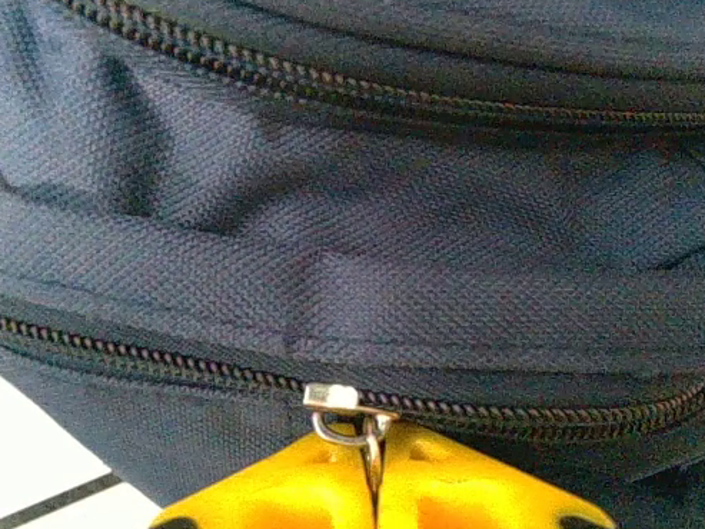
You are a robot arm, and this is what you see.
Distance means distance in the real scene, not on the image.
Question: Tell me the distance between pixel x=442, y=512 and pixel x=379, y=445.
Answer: ~0.014 m

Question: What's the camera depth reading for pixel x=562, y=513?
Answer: ~0.064 m

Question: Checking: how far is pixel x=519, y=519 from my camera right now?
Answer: ~0.064 m

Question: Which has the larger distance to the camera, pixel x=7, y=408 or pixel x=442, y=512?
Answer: pixel x=7, y=408

